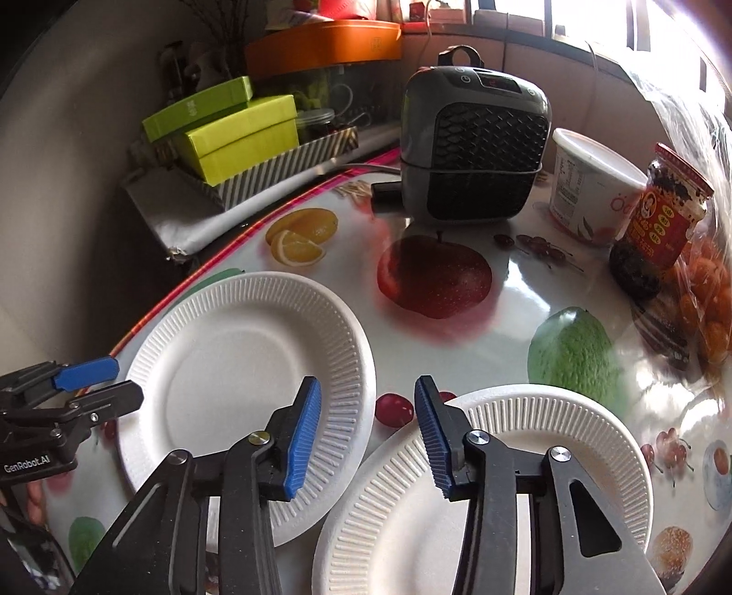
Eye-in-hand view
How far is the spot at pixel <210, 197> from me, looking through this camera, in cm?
30.4 cm.
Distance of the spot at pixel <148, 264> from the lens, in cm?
77.5 cm.
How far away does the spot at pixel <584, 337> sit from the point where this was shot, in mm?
151 mm.
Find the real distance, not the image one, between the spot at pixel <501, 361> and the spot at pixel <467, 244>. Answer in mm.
105 mm.
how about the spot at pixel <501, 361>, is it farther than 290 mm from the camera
No.
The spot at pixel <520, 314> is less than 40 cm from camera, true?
Yes.
